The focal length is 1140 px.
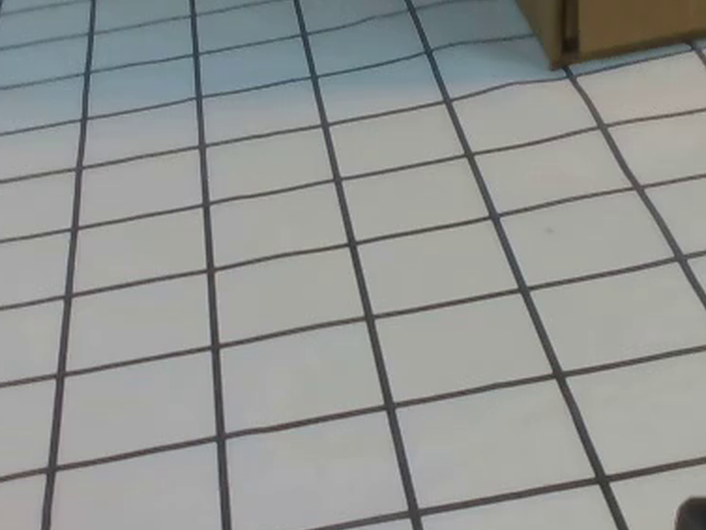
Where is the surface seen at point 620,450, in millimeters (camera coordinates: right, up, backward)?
(58, -40, -247)

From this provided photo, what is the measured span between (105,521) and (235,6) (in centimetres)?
26.3

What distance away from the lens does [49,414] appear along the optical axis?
286 mm

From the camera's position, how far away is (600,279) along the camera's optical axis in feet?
0.965

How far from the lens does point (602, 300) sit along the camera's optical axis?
287 mm

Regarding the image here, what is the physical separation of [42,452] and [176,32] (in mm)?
222

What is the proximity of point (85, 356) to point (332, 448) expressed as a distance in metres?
0.080

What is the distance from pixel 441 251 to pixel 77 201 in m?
0.124

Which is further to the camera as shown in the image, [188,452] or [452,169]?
[452,169]

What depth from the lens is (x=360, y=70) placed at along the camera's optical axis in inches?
15.87

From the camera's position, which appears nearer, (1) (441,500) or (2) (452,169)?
(1) (441,500)

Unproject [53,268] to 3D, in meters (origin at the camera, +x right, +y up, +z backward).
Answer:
(-0.088, -0.001, -0.337)

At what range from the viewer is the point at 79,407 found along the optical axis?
0.937 feet

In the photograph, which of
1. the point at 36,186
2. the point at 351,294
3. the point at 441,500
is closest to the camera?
the point at 441,500

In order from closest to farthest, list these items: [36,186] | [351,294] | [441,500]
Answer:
[441,500]
[351,294]
[36,186]

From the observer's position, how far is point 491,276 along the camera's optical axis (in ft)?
0.991

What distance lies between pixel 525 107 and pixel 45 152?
0.531ft

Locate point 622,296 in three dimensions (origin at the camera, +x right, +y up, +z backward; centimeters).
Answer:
(6.8, -0.8, -28.7)

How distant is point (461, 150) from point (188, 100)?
0.355 ft

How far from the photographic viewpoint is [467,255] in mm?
310

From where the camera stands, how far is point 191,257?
0.330 m

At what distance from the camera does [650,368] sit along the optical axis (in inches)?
10.48

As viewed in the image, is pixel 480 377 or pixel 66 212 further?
pixel 66 212
